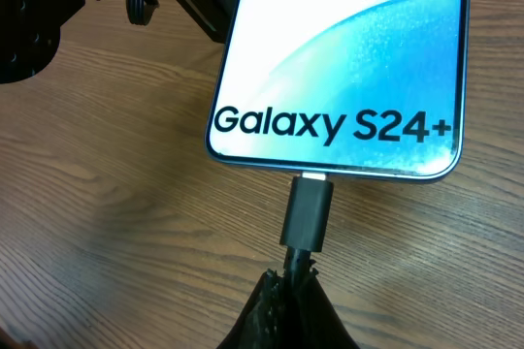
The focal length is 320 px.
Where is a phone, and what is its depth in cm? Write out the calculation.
Location: (342, 87)
Edge pixels: (218, 80), (464, 91)
Apparent size = √((464 − 218)² + (91 − 80)²) = 246 px
Actual size ≈ 7.2 cm
Depth = focal length × actual size / apparent size = 320 × 7.2 / 246 = 9.4 cm
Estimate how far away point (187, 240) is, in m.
0.312
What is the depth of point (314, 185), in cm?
8.9
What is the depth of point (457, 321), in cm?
22.3
